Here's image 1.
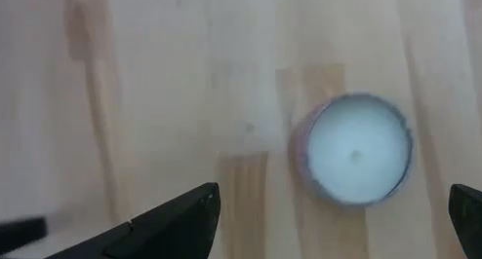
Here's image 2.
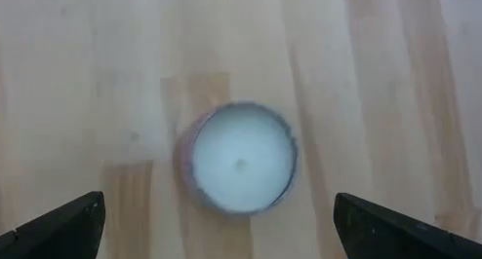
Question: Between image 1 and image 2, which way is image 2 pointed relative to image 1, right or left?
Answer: right

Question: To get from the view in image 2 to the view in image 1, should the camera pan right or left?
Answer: left

